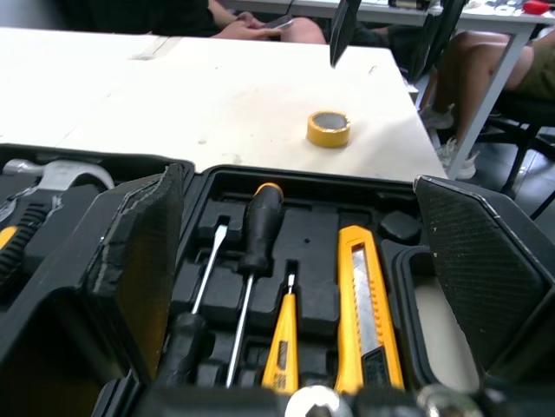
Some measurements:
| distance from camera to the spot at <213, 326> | 0.191 m. |
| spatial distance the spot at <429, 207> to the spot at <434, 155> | 0.313 m. |
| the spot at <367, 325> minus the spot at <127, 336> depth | 0.125 m. |
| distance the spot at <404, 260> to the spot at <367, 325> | 0.051 m. |
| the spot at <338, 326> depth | 0.187 m. |
